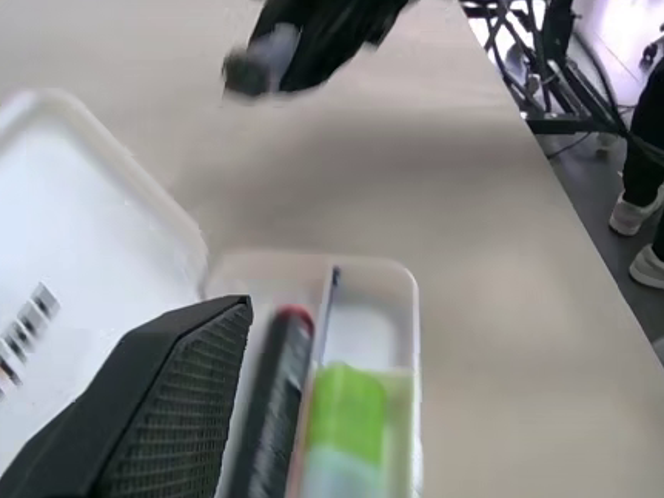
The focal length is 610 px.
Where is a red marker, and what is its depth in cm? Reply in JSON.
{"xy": [259, 478], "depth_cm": 18.9}
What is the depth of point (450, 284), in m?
0.274
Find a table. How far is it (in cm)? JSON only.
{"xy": [513, 295], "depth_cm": 27.3}
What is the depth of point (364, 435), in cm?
19.8
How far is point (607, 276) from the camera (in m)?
0.289
